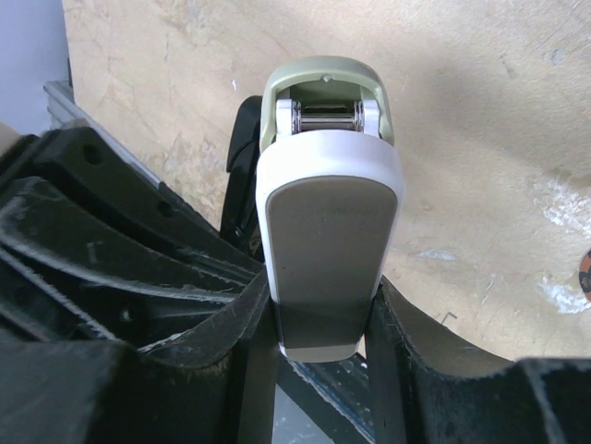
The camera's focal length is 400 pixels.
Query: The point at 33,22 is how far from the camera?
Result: 502 mm
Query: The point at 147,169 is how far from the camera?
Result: 450 mm
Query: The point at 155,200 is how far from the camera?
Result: 162 mm
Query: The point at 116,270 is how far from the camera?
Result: 139 mm
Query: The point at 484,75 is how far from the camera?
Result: 185 mm
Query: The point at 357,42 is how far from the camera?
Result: 226 mm
